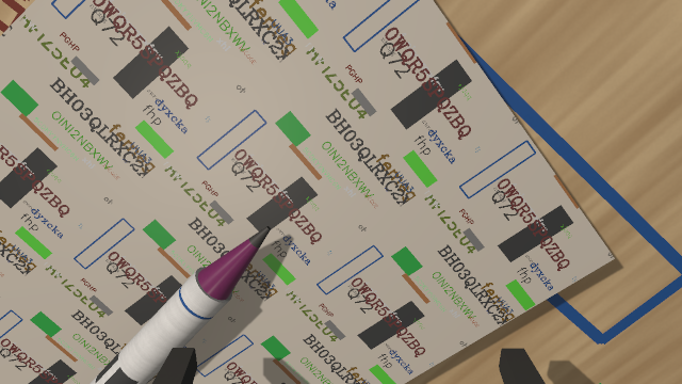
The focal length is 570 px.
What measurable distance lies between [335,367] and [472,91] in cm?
9.7

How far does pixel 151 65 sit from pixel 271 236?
5.6 centimetres

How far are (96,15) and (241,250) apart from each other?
0.230 feet

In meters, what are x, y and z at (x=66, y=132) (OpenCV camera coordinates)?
(-0.074, -0.016, 0.154)

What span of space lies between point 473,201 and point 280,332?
0.072m

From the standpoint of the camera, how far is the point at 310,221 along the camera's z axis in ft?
0.533

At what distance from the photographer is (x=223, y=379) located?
0.609 feet

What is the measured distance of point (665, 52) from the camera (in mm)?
151

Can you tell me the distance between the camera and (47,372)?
186 millimetres

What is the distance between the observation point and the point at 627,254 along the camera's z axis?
0.174m

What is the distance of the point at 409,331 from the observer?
176mm

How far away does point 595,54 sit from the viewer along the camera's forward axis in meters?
0.151

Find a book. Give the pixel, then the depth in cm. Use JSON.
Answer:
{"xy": [247, 147], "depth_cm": 15.4}

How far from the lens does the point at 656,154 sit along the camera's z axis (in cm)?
16.2

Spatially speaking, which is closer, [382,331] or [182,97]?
[182,97]

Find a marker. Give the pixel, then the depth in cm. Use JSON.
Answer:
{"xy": [181, 316], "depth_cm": 16.1}

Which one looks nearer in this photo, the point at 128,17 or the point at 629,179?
the point at 128,17

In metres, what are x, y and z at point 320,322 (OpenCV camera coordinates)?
(-0.006, 0.040, 0.176)
